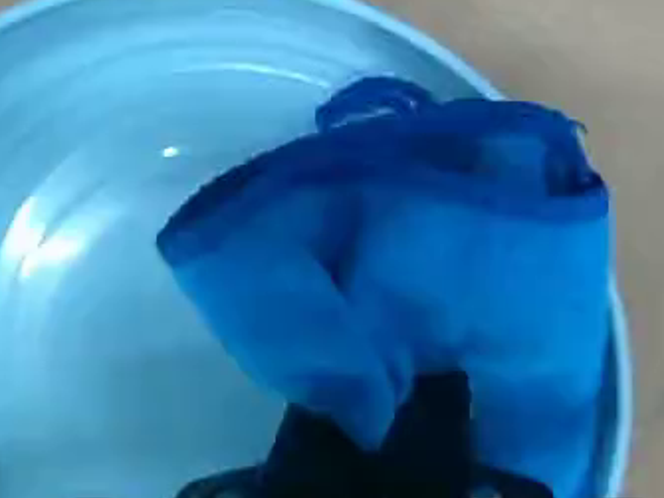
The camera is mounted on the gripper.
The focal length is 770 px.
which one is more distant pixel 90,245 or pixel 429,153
pixel 90,245

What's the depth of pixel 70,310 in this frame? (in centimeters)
20.9

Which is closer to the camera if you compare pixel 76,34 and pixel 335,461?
pixel 335,461

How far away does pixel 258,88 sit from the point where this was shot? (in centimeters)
19.0

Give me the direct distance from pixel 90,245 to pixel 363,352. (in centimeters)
9.5

